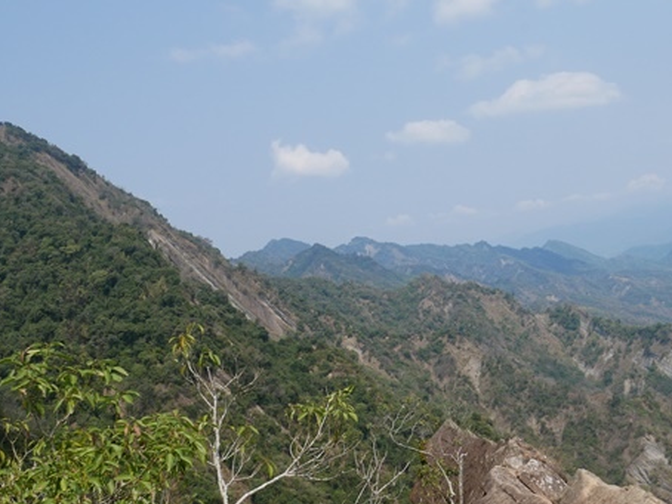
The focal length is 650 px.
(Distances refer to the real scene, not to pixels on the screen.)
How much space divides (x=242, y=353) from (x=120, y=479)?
54088 mm

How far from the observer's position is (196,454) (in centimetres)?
566

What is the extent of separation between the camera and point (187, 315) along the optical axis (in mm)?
63340

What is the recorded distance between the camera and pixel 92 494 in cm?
606

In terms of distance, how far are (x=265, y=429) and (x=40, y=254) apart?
120ft

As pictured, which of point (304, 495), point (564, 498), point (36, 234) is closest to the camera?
point (564, 498)

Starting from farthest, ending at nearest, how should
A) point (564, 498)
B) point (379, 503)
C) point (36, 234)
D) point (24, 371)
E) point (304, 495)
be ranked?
1. point (36, 234)
2. point (304, 495)
3. point (564, 498)
4. point (379, 503)
5. point (24, 371)

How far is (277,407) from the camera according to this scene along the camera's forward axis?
5541cm

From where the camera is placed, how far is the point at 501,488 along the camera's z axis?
13924mm

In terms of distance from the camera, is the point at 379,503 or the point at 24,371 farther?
the point at 379,503

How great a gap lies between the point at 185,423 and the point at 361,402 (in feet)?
173

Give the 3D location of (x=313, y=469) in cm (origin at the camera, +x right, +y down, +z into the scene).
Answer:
(-27, 262, 754)

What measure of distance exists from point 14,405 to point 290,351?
97.6 ft

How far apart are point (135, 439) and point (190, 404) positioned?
4752 cm

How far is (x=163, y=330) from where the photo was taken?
195 feet

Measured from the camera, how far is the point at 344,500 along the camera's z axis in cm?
4181

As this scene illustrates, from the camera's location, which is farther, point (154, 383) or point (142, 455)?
point (154, 383)

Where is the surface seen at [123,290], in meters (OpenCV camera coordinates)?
(-20.71, 4.03, 64.64)

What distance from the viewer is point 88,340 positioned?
58426 mm

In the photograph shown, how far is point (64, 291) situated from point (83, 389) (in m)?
64.0

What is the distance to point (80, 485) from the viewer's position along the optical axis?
16.5 feet

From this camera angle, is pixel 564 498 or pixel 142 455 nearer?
pixel 142 455

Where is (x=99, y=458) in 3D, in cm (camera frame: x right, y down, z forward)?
(-186, 165, 509)
